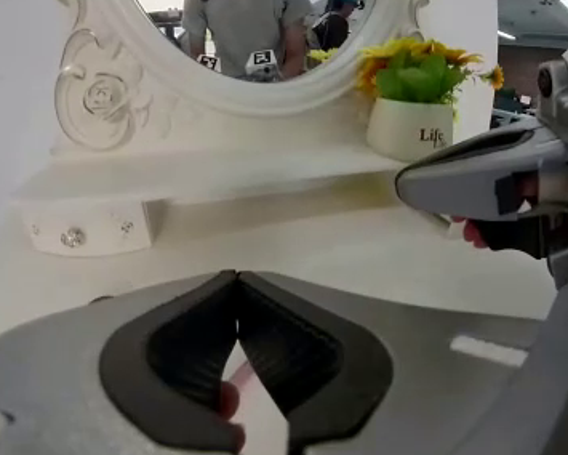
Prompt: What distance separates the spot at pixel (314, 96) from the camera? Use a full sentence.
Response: Along the camera's viewing axis, the spot at pixel (314, 96) is 33.3 cm out.

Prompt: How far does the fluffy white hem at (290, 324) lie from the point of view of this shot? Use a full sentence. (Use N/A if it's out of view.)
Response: N/A

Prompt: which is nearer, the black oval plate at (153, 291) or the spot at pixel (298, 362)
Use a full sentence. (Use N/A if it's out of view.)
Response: N/A

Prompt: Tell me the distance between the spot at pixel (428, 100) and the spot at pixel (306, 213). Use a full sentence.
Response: Measured in 3D, the distance from the spot at pixel (428, 100) to the spot at pixel (306, 213) is 23.3 cm.

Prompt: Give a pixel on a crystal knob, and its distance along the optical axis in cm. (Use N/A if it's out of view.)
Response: (72, 236), 22.6 cm

